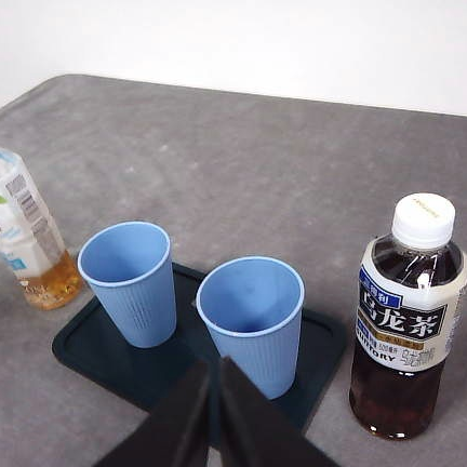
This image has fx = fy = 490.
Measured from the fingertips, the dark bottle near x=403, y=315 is 19 cm away.
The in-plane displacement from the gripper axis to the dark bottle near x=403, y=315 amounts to 11 cm to the right and 6 cm down.
